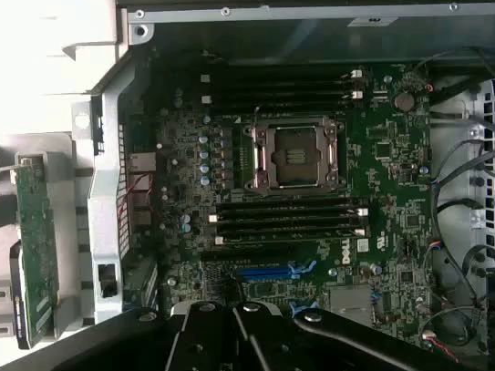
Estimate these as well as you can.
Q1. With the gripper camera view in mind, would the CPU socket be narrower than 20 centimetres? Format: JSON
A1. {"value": true}

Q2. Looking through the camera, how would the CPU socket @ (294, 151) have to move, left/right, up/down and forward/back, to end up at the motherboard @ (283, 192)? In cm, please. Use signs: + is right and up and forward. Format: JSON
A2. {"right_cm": -1.2, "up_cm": -4.1, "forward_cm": 0.0}

